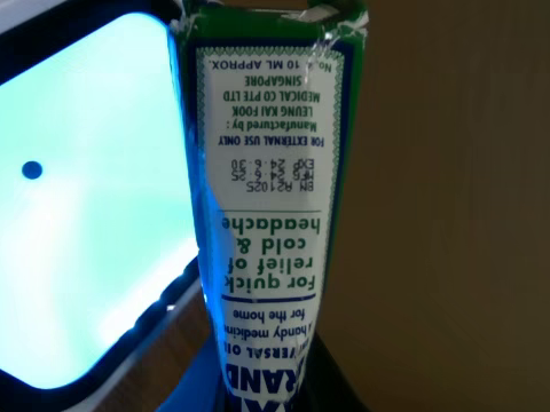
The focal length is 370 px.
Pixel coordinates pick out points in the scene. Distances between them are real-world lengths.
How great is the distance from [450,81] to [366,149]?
0.06m

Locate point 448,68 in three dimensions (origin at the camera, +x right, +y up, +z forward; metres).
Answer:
(0.083, 0.066, 0.179)

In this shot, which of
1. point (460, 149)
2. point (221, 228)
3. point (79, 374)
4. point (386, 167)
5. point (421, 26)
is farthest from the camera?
point (386, 167)

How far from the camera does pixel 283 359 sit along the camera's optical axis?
0.06m

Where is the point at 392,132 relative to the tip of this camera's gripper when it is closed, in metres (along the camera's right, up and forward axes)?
(0.068, 0.076, 0.115)

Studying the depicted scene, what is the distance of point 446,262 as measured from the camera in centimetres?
25.6

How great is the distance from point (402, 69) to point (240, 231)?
0.16 m

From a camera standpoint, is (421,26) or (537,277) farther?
(537,277)

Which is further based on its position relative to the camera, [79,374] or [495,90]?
[495,90]

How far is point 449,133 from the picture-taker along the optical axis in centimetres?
19.9

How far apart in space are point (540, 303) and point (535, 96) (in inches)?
5.97

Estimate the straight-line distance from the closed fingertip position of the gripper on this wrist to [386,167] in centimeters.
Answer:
15.9

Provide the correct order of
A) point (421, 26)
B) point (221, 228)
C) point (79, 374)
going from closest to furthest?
point (221, 228) < point (79, 374) < point (421, 26)

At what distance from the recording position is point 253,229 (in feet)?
0.20

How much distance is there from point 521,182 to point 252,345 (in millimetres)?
201

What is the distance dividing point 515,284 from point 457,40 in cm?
16.8

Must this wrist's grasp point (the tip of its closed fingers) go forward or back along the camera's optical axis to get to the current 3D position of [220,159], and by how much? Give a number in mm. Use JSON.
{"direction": "back", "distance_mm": 36}

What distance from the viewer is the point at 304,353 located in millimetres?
65

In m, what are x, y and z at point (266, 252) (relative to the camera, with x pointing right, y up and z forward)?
(-0.001, -0.008, 0.061)

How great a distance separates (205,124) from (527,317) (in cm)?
29.2

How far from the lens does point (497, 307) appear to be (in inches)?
10.44

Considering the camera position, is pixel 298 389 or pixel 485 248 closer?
pixel 298 389

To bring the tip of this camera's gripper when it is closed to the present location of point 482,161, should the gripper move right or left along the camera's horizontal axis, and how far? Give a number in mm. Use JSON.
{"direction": "right", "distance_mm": 116}

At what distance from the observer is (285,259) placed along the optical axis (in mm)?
61

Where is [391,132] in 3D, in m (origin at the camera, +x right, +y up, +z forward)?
(0.065, 0.042, 0.210)

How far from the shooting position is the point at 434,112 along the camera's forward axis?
0.639ft

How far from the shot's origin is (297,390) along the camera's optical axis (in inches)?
2.42
